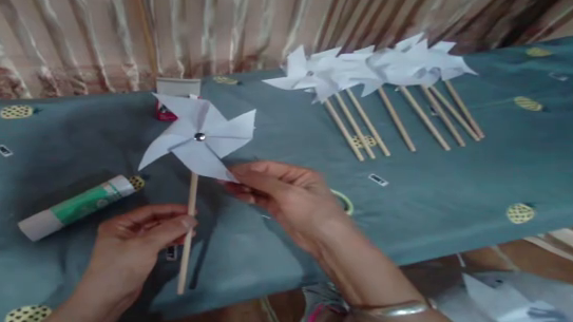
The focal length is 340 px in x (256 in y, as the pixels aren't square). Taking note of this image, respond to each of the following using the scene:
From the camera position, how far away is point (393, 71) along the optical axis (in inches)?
21.53

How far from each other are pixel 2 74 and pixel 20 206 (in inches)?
22.30

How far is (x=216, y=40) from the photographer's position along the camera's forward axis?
74.2cm

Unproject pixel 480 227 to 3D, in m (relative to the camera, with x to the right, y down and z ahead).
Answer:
(0.209, 0.101, 0.464)

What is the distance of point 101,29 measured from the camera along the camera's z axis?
0.613m

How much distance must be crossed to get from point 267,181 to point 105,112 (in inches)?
9.83

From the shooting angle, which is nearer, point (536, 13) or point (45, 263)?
point (45, 263)

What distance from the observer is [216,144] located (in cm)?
30.1

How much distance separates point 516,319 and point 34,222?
23.36 inches

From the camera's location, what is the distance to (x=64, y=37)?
1.959 feet

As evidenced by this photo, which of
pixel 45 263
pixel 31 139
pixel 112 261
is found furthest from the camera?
pixel 31 139

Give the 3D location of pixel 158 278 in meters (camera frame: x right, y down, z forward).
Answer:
(-0.125, 0.156, 0.313)

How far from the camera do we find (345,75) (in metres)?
0.509

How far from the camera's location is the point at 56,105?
14.62 inches

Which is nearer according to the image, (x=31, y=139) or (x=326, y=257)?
(x=326, y=257)

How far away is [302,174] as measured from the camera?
311mm

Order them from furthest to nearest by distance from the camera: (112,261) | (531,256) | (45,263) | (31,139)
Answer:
(531,256), (31,139), (45,263), (112,261)

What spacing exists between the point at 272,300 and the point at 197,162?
0.613m

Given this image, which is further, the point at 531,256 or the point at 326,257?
the point at 531,256

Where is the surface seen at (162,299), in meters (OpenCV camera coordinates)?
(-0.108, 0.164, 0.280)

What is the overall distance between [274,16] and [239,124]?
58.8 centimetres

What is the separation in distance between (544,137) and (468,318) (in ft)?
1.131

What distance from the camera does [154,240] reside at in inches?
9.77
